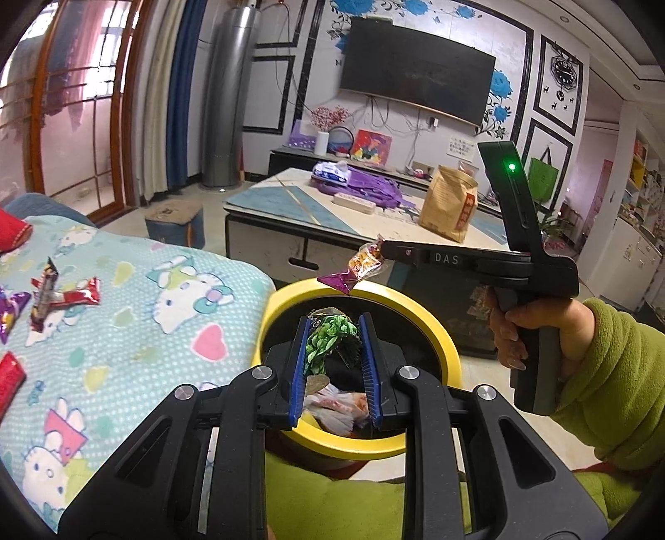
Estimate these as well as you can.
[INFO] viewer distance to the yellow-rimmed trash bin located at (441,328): 341 millimeters.
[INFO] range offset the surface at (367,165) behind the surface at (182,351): 1698 millimeters.
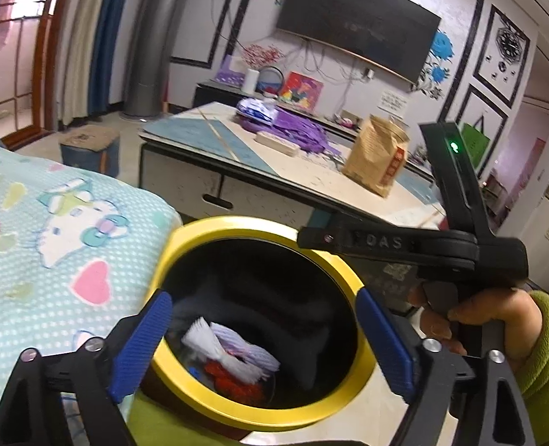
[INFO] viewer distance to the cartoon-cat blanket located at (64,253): 148 millimeters.
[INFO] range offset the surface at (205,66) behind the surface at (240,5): 350 millimeters.
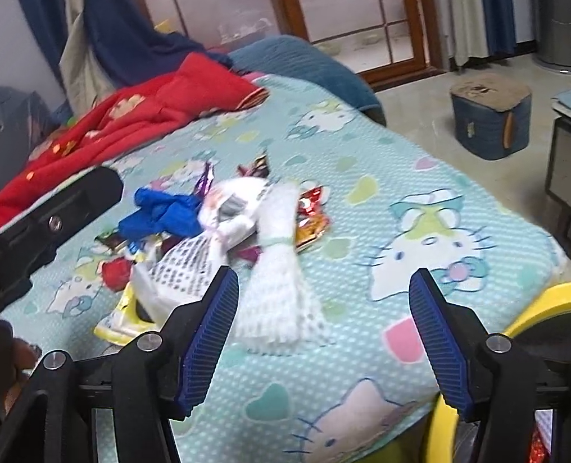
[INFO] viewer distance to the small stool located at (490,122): 1027 millimeters.
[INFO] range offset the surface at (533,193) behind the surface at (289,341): 732 millimeters.
